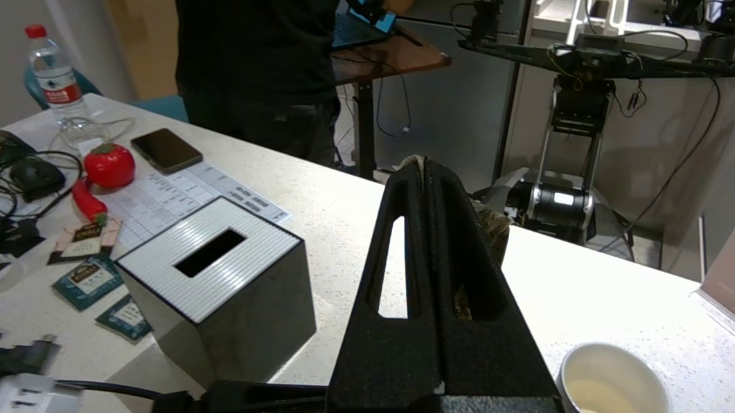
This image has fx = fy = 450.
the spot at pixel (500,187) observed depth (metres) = 1.73
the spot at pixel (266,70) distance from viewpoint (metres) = 0.96
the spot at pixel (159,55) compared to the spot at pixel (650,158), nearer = spot at pixel (650,158)
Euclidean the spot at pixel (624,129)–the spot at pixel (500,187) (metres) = 0.49
